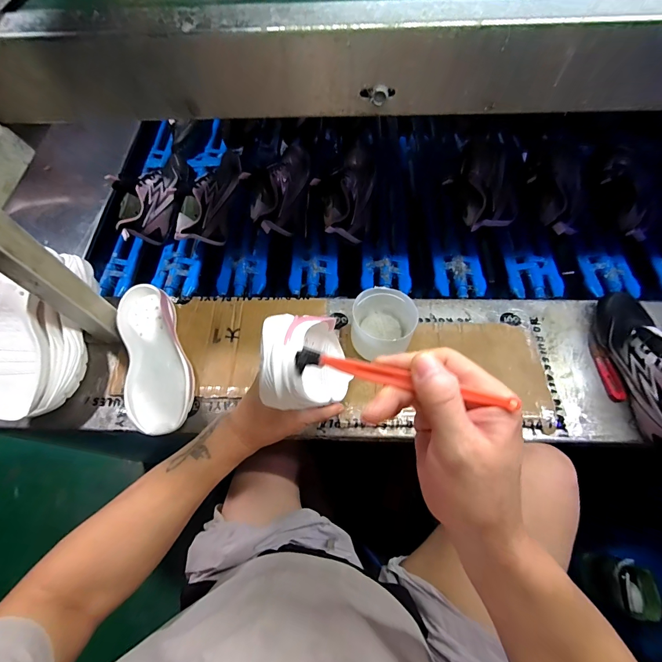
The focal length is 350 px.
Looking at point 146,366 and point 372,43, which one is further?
point 146,366

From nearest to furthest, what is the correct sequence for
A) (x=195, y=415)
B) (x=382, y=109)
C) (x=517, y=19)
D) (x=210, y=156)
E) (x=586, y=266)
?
1. (x=517, y=19)
2. (x=382, y=109)
3. (x=195, y=415)
4. (x=586, y=266)
5. (x=210, y=156)

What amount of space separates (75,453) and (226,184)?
117.5 cm

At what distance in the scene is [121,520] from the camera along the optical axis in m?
0.345

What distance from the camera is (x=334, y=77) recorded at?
0.330 meters

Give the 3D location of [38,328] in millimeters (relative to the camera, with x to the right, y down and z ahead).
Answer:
(-424, -4, 507)

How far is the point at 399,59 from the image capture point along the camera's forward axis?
31.7 cm

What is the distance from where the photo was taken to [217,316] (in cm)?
60.2

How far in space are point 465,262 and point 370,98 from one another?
1.347 ft

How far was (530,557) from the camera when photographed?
0.211 metres

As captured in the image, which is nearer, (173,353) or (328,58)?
(328,58)

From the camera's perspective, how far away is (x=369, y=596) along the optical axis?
14.29 inches

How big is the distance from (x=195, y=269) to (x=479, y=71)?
57.7 centimetres

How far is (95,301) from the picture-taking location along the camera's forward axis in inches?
20.50

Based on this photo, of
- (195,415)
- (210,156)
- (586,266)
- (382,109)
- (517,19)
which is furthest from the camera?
(210,156)

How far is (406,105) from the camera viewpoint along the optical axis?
0.353m

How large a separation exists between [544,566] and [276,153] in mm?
881

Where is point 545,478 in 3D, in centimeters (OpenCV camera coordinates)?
(28.5, 19.6, 46.4)

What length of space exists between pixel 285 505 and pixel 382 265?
1.519 ft

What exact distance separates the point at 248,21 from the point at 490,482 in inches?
15.81

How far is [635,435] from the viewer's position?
49.4 cm

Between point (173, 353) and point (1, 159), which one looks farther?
point (173, 353)

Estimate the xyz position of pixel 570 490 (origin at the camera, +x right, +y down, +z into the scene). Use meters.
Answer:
(0.315, 0.210, 0.460)
